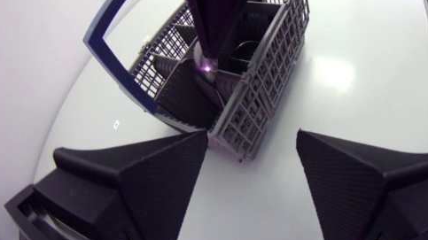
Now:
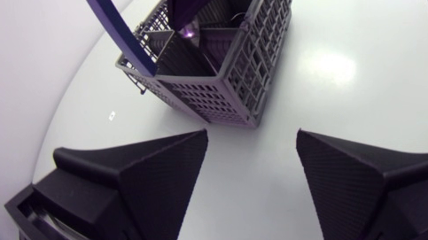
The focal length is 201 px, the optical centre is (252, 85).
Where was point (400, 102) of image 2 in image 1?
[398, 112]
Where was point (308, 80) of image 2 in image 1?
[311, 91]
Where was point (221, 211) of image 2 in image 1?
[228, 217]
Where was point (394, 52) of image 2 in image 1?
[394, 63]
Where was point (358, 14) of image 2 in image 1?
[359, 25]
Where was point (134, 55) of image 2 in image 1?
moved
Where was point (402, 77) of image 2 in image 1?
[401, 88]
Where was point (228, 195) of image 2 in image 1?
[235, 202]
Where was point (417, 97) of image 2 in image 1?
[415, 107]
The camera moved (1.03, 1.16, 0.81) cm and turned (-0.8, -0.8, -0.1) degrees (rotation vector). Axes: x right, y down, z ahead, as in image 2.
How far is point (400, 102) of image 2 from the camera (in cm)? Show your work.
Match in image 1: (398, 112)
Lens distortion: too large to triangulate
Estimated depth: about 20.0 cm
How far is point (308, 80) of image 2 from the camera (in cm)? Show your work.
Match in image 1: (311, 91)
Lens distortion: small
Without the rotation = (311, 91) rotated by (0.8, 0.8, 0.1) degrees = (314, 88)
Parallax in y = 88 - 80 = 8 px, too small to triangulate
Estimated depth: about 25.3 cm
